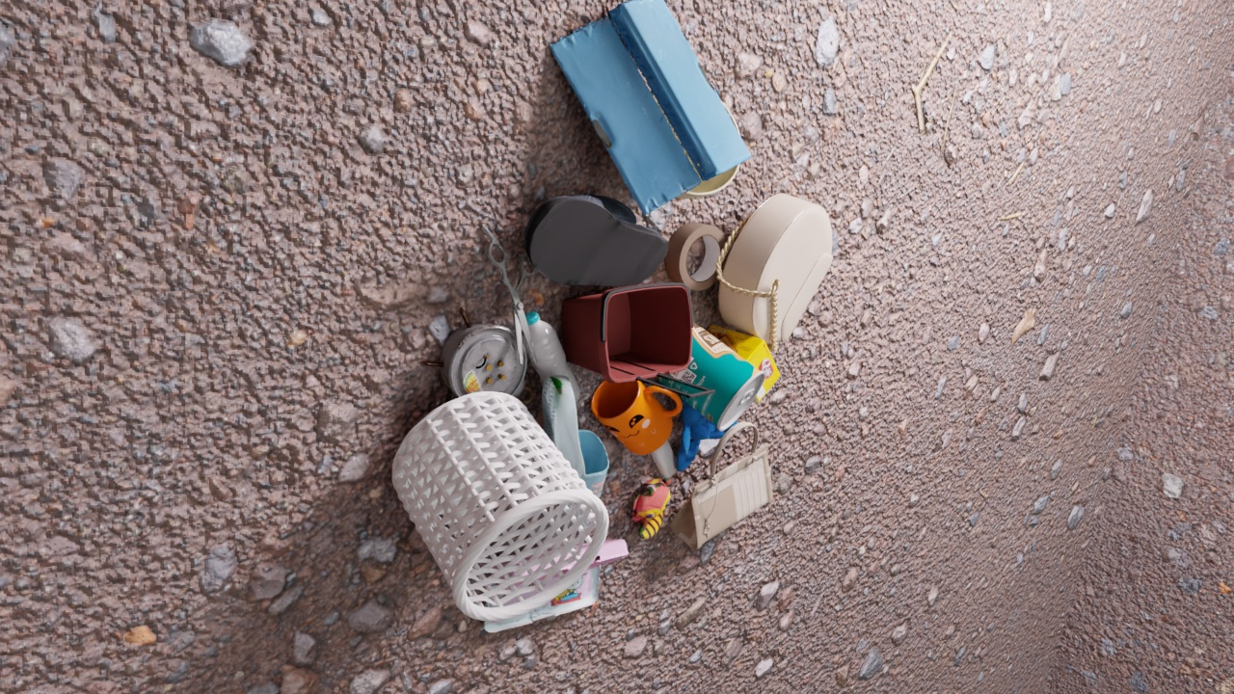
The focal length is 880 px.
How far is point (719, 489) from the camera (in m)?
1.353
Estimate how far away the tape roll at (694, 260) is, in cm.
125.2
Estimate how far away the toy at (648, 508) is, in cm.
133.2
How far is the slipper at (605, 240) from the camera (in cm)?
108.9
